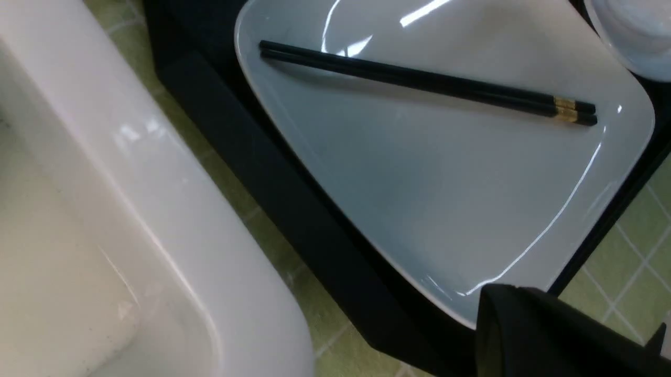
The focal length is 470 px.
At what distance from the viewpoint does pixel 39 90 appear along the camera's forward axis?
0.105 metres

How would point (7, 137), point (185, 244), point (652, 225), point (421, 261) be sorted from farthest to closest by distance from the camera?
point (652, 225)
point (421, 261)
point (7, 137)
point (185, 244)

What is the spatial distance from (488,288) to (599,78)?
29.9 cm

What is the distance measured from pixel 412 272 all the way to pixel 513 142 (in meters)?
0.121

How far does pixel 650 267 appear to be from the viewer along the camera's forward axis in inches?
13.32

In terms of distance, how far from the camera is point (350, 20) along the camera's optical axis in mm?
294

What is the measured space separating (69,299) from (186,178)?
0.147 meters

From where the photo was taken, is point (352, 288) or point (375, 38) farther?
point (375, 38)

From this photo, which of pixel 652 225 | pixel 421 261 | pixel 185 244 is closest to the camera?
pixel 185 244

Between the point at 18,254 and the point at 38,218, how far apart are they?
0.71 inches

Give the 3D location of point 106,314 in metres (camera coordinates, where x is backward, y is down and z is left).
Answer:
(-0.220, 0.056, 0.107)

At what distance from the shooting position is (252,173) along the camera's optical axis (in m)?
0.239

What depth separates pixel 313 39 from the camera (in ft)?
0.925

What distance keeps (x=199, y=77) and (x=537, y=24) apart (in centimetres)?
24.5

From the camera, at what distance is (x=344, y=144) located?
0.903 ft

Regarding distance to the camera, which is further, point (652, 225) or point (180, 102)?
point (652, 225)

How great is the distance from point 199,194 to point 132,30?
0.597 ft

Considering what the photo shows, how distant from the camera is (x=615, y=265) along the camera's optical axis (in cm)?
32.9

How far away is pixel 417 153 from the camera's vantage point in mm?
289

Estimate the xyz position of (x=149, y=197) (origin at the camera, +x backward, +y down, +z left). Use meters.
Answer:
(-0.106, 0.001, 0.042)

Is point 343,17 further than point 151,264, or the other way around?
point 343,17

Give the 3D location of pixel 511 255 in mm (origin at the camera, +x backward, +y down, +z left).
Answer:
(-294, 38, -108)

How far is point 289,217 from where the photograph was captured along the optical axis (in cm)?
23.8
